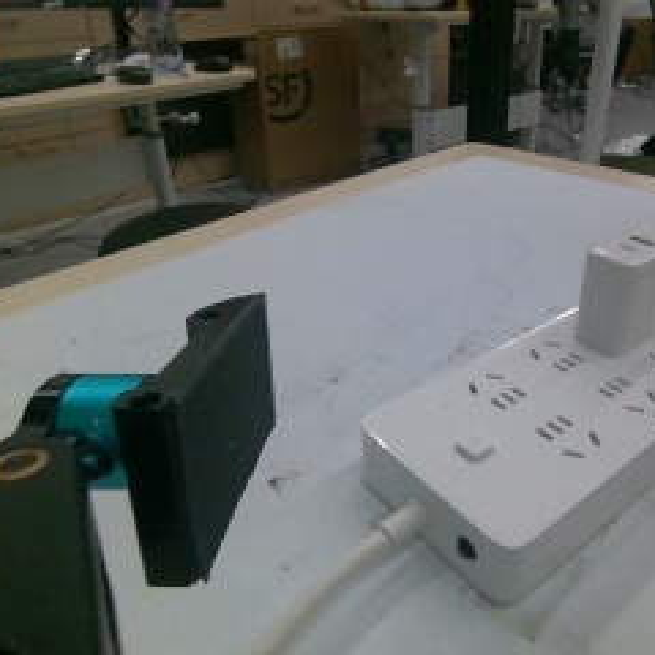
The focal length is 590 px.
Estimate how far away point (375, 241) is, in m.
0.478
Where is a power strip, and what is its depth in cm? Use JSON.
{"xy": [525, 443], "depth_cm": 23.1}
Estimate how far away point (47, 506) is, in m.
0.059
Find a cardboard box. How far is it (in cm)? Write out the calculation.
Position in the image: (296, 110)
Endpoints: (236, 109), (358, 109)
Apparent size = 358 - 236 = 122 px
True size ≈ 55.6 cm
Distance from the camera = focal length · true size / apparent size = 590 · 55.6 / 122 = 268.9 cm
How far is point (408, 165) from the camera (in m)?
0.713
